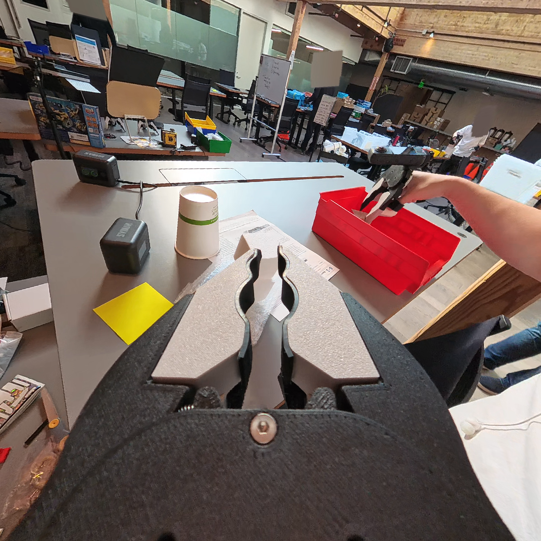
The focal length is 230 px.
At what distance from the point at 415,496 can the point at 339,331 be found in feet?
0.138

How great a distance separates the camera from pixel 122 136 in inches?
67.40

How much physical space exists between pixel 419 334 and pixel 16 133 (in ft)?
8.174

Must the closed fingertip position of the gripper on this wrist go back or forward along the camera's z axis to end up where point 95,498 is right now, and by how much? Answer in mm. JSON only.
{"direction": "back", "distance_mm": 112}

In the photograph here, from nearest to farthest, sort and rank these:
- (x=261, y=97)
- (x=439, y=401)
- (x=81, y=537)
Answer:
(x=81, y=537) → (x=439, y=401) → (x=261, y=97)

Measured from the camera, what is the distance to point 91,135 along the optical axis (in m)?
1.431

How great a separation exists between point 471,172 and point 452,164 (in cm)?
49.7

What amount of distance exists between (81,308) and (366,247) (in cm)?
51.3

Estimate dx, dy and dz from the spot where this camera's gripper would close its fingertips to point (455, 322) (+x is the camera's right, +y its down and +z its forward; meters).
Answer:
(0.919, 0.274, 0.976)

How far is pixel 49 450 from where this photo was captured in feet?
1.484

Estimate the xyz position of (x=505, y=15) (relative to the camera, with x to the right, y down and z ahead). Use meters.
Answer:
(5.088, -5.515, 4.906)

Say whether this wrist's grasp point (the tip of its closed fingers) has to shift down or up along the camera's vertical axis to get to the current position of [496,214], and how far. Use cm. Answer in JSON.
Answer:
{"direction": "up", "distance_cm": 9.5}

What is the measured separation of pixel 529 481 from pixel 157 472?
0.333 metres

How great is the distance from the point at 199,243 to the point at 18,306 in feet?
1.925

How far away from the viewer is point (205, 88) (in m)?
3.525

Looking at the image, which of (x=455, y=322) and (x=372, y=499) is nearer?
(x=372, y=499)

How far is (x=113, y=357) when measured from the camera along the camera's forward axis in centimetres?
26.9

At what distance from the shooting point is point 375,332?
0.254 feet

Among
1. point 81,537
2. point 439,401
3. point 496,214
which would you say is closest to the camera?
point 81,537

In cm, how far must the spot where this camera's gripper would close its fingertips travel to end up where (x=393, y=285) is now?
42.0

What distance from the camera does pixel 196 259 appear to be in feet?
1.396

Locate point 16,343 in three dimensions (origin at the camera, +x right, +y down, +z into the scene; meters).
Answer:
(-0.629, 0.181, 0.562)

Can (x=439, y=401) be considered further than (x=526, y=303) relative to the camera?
No

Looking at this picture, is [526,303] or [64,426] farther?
[526,303]

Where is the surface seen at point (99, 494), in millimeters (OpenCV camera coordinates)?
(-31, 41, 41)

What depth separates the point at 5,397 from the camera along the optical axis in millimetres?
493

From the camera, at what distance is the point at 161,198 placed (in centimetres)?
55.4
